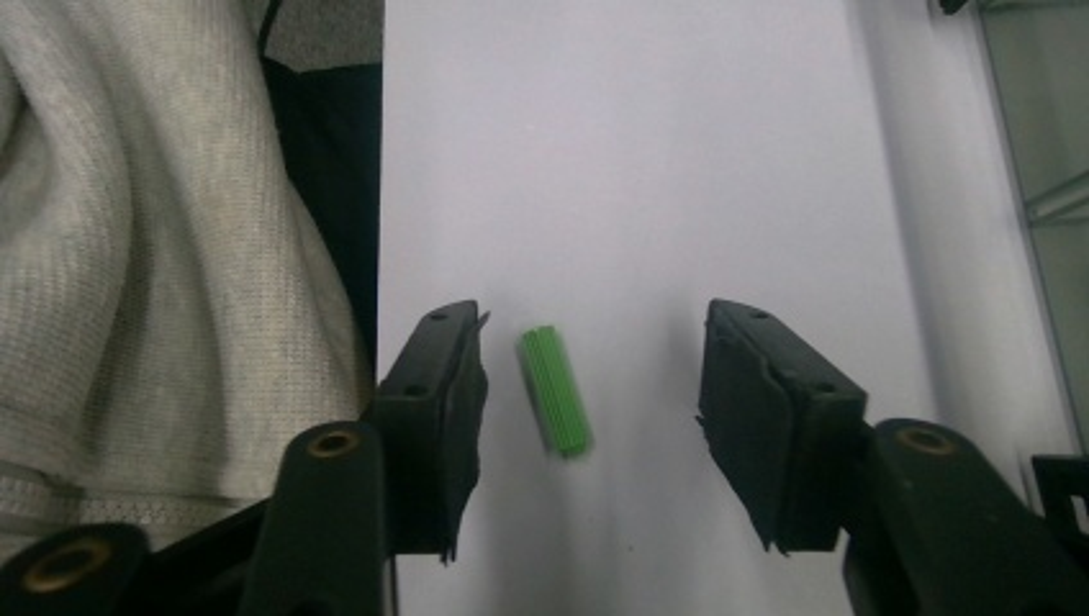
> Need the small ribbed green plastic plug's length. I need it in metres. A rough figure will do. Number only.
0.03
